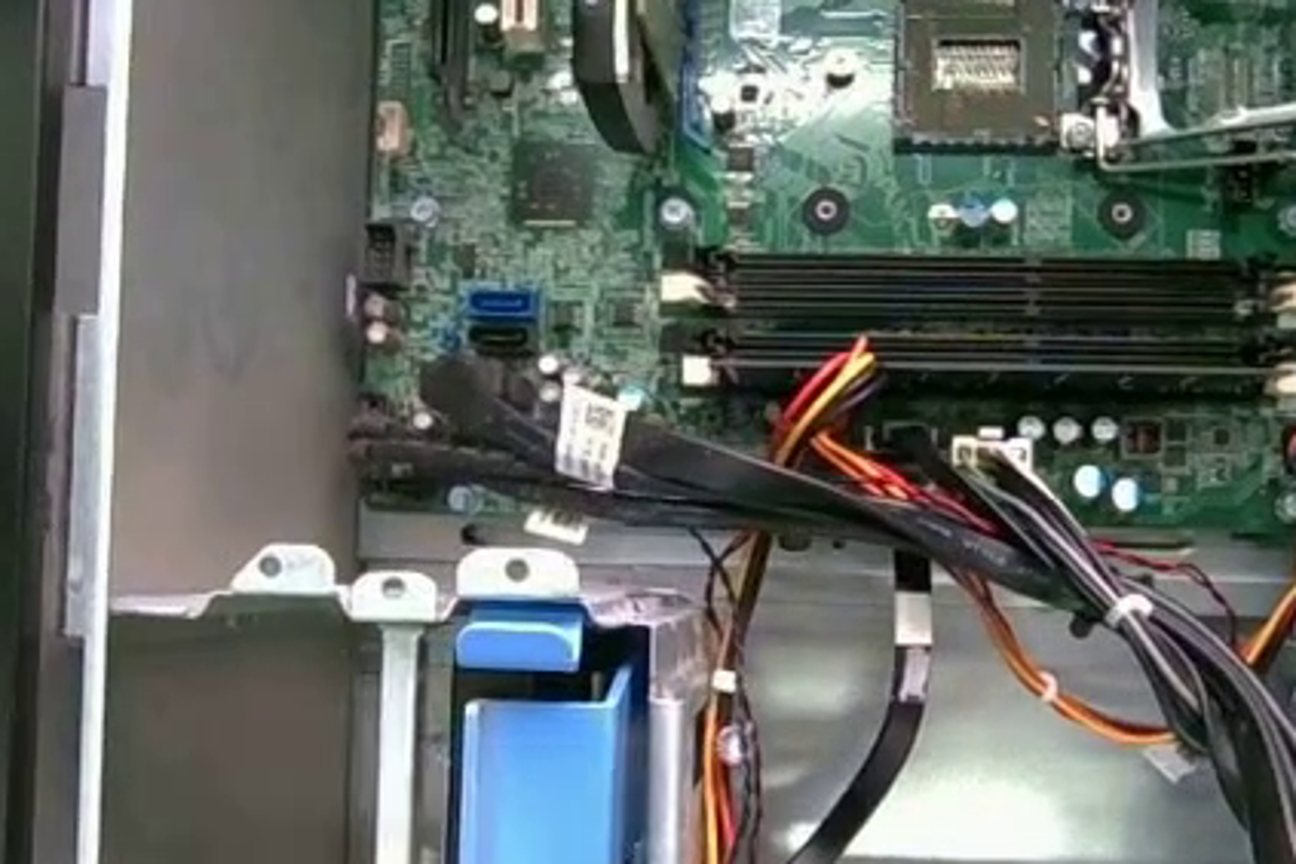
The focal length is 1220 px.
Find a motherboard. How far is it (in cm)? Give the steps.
Location: (746, 62)
Opposite edges: (375, 163), (1285, 163)
Span in pixels = 1285 − 375 = 910 px
Real span ≈ 23.1 cm
Depth = focal length × real span / span in pixels = 1220 × 23.1 / 910 = 31.0 cm
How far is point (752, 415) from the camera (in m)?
0.310
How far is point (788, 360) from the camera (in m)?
0.294
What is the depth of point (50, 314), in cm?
16.4
